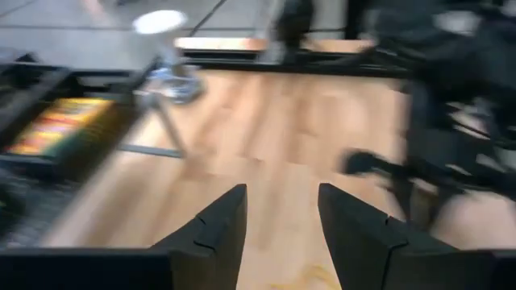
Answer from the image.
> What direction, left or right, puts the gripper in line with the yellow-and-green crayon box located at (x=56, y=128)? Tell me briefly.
Confirmed: left.
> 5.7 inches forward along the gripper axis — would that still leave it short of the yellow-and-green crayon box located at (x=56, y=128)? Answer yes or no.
yes
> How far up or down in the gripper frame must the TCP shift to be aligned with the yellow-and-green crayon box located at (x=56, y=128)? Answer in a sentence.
It's 1.0 inches down.
